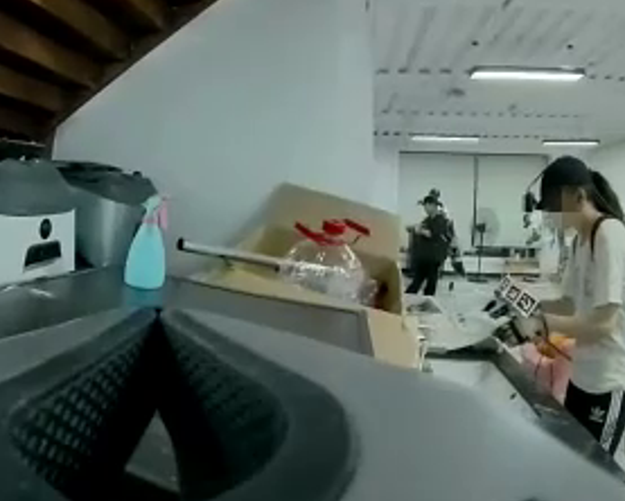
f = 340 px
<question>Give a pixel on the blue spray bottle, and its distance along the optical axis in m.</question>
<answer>(x=147, y=247), 0.64 m</answer>
